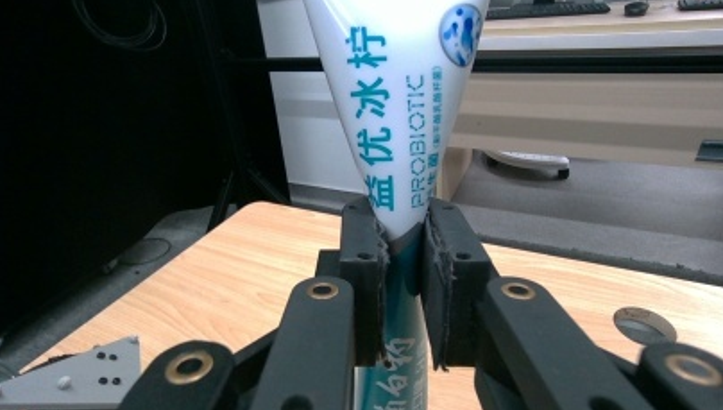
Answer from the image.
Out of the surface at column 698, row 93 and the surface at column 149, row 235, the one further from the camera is the surface at column 149, row 235.
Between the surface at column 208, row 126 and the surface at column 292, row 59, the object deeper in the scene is the surface at column 208, row 126.
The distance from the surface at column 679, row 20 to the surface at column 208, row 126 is 1.61 meters.
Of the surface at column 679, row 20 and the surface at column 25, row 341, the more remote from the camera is the surface at column 25, row 341.
